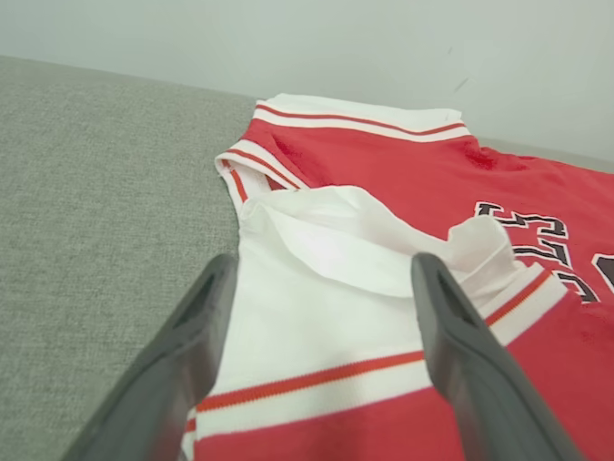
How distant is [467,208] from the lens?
0.25m

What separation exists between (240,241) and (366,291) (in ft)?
0.18

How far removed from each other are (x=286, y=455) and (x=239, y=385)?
2.3 cm

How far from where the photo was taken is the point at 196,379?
0.08 m

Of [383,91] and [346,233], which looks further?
[383,91]

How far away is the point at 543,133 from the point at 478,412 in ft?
2.02

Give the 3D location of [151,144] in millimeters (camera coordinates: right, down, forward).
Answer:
(-86, -47, 244)

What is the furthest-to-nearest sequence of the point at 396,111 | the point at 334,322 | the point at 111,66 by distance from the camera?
the point at 111,66, the point at 396,111, the point at 334,322

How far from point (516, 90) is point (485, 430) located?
0.57 m

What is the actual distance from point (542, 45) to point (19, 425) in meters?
0.60

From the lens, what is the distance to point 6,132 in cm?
22.4

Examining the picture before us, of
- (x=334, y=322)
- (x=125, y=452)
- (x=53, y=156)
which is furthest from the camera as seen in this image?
(x=53, y=156)

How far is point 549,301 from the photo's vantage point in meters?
0.18

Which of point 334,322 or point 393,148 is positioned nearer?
point 334,322

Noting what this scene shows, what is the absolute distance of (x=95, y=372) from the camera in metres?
0.14

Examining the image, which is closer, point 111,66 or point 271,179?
point 271,179

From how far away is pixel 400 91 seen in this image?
20.48 inches

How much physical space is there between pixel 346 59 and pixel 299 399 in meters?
0.43

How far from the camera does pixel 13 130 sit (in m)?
0.23

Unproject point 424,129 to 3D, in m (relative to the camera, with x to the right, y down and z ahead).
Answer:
(0.082, -0.071, 0.309)

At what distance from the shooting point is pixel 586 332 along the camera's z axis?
0.589 feet

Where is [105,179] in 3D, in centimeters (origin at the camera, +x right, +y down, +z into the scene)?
(-9.5, -2.4, 21.0)

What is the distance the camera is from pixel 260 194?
0.21 meters
